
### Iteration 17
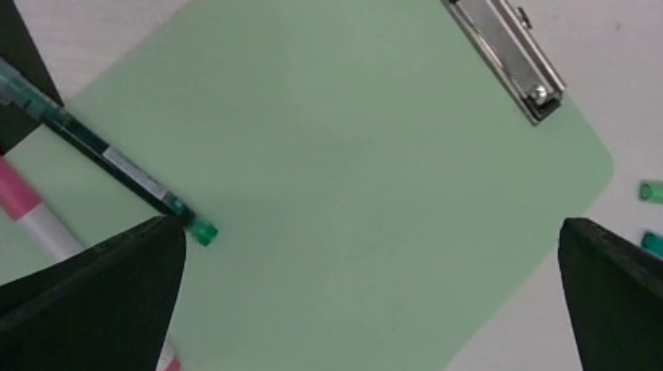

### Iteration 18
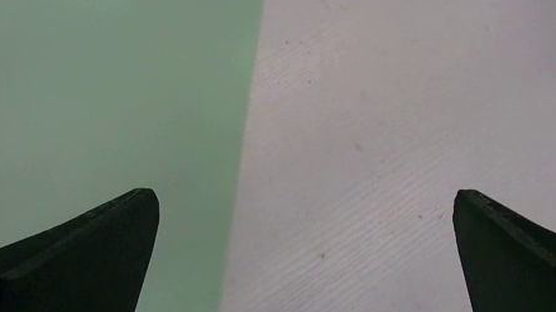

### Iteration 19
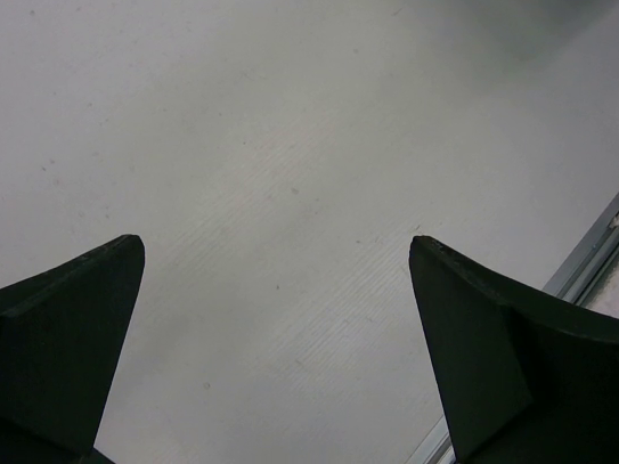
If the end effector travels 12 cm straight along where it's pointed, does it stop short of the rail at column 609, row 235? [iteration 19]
Yes

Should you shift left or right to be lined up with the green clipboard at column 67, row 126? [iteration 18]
I'd say left.

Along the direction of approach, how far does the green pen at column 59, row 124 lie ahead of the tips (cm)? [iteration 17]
8.8 cm from the fingertips.

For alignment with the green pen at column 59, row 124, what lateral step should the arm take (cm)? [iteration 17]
Looks like 12.8 cm to the left.

